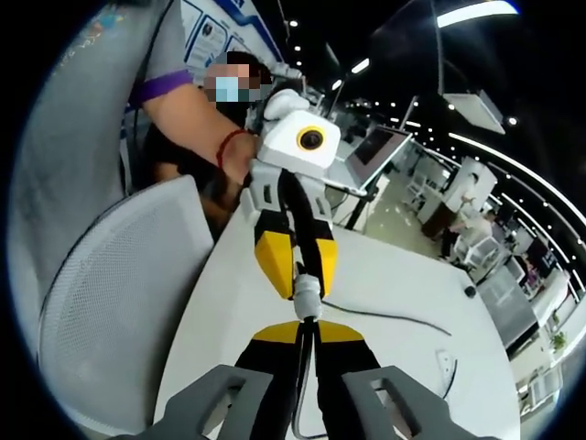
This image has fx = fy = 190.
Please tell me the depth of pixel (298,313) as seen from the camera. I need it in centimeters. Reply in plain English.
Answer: The estimated depth of pixel (298,313) from the camera is 11.5 cm.
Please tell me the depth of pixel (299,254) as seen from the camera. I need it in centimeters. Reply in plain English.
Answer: The estimated depth of pixel (299,254) from the camera is 47.9 cm.
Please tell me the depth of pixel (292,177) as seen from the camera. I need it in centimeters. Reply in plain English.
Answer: The estimated depth of pixel (292,177) from the camera is 19.5 cm.
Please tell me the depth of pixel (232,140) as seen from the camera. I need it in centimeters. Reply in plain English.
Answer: The estimated depth of pixel (232,140) from the camera is 23.2 cm.
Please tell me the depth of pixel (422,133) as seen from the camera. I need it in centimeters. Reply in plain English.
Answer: The estimated depth of pixel (422,133) from the camera is 415.9 cm.
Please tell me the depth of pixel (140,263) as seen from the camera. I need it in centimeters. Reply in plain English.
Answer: The estimated depth of pixel (140,263) from the camera is 21.3 cm.
